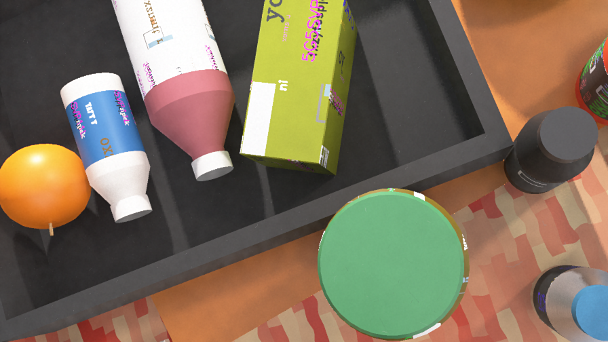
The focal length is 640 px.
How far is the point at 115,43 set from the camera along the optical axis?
56.6 centimetres

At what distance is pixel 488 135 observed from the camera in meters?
0.418

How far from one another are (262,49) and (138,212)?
0.530ft

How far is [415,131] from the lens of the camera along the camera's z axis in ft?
1.641

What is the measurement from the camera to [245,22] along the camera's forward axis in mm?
542

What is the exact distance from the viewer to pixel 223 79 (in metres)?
0.493

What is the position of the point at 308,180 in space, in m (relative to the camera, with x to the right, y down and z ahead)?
(0.004, 0.007, 0.514)

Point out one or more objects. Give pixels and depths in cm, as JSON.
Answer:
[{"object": "bottle", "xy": [109, 143], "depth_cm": 49.3}, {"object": "box", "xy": [300, 85], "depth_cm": 45.2}, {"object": "jar", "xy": [393, 264], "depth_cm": 34.9}]

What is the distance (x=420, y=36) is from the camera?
50.9cm

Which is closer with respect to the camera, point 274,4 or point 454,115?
point 274,4

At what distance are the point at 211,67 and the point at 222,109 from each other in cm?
3.3

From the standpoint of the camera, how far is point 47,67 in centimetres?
57.7

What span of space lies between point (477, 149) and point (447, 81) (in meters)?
0.099

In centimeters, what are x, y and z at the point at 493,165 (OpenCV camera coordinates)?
(14.5, -0.4, 48.7)

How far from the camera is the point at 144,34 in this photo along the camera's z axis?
48.3 cm

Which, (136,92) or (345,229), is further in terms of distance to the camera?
(136,92)

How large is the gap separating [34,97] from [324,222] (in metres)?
0.301

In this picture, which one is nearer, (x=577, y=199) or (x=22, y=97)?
(x=577, y=199)
